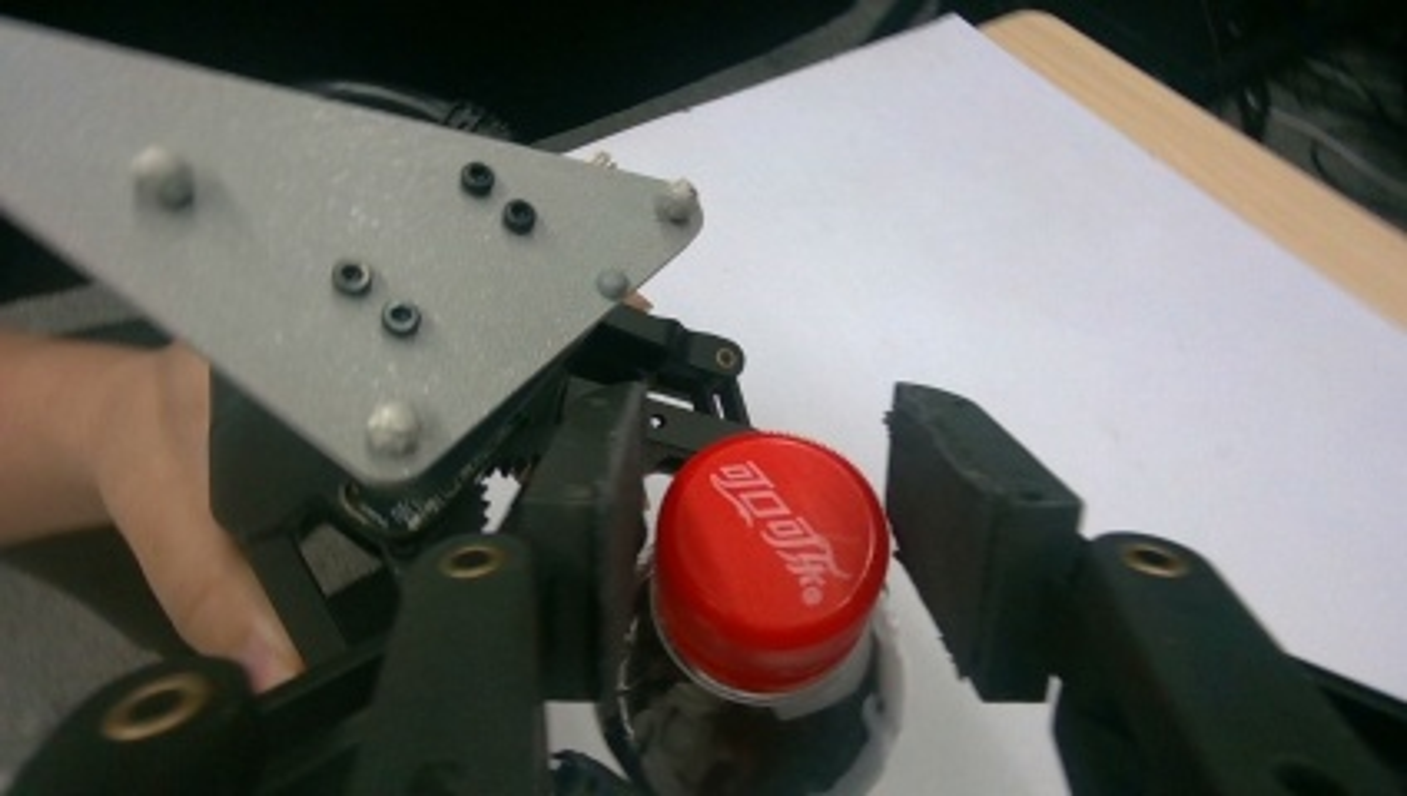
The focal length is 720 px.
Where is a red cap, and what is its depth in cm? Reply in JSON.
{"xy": [768, 555], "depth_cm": 8.5}
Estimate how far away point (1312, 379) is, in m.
0.365
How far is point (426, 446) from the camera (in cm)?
11.3
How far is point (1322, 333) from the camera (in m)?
0.381
